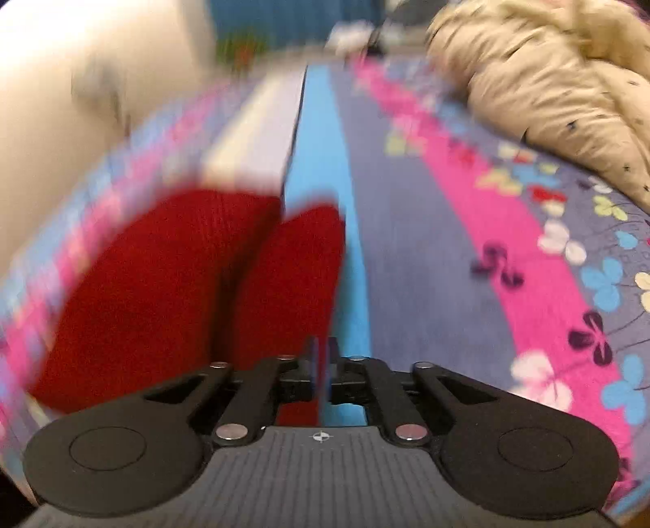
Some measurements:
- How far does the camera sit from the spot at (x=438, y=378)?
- 0.083 m
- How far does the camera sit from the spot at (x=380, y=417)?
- 0.065 m
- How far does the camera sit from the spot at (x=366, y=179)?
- 0.436 m
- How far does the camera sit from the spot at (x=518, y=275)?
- 0.262 m
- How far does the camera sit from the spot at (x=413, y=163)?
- 0.453 m
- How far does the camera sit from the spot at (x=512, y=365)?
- 0.203 m
